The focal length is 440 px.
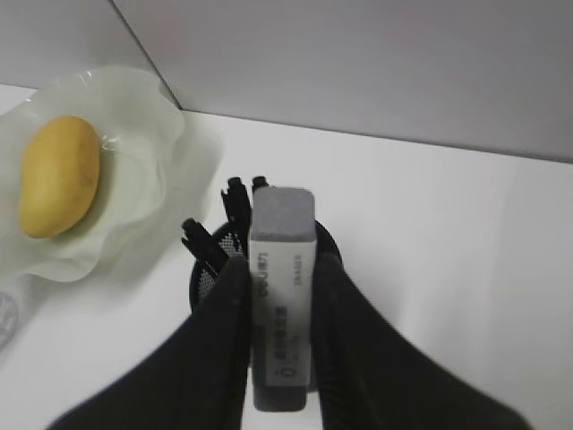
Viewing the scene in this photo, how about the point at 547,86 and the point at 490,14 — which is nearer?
the point at 490,14

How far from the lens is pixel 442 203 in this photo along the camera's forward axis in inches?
12.36

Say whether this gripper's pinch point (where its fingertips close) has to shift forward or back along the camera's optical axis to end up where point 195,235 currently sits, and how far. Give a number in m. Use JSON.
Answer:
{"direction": "forward", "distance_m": 0.096}

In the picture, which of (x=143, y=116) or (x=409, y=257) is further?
(x=143, y=116)

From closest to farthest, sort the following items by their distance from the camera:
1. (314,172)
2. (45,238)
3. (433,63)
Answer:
(433,63), (314,172), (45,238)

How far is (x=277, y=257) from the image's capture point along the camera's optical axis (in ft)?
0.336

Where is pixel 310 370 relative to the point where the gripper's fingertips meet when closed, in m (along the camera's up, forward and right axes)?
(-0.022, 0.001, 0.007)

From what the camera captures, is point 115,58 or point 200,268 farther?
point 115,58

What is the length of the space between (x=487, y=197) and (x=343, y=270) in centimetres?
23.8

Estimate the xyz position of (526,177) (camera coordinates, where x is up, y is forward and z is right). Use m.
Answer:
(0.014, 0.311, 0.167)

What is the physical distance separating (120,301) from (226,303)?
27.1 cm

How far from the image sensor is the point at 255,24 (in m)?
0.301

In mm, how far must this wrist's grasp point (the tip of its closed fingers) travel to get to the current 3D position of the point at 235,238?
109

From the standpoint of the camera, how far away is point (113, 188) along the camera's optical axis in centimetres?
39.8

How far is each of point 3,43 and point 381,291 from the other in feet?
1.420

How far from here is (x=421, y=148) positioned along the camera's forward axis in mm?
343

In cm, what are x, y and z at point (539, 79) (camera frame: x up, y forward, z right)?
(7.0, 26.0, 14.7)

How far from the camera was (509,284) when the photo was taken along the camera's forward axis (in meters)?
0.276

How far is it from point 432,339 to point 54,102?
38.4 cm

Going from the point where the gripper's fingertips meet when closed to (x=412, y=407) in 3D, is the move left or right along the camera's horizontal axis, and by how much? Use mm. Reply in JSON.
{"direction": "right", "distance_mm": 18}

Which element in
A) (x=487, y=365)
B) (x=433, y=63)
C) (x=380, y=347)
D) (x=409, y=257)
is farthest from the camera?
(x=409, y=257)

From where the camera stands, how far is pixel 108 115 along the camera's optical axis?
422 millimetres

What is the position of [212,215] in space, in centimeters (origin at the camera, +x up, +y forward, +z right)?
(-1.4, 35.7, -6.2)

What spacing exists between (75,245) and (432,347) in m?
0.294

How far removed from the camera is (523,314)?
26.6 centimetres

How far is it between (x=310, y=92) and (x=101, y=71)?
203 mm

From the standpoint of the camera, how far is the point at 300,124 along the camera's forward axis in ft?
1.255
